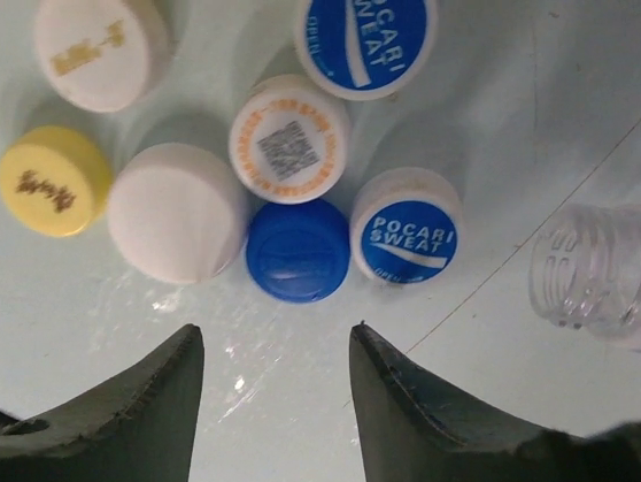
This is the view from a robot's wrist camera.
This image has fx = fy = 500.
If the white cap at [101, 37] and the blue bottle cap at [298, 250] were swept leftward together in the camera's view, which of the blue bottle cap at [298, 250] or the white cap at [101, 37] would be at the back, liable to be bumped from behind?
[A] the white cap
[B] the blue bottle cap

B

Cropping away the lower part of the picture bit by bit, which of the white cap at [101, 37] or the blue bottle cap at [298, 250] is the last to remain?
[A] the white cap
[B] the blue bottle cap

A

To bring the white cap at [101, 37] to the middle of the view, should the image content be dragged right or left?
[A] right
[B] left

A

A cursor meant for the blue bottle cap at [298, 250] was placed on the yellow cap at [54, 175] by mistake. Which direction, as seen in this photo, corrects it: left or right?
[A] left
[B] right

B

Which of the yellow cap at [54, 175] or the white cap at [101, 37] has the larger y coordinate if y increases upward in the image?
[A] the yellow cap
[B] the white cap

B

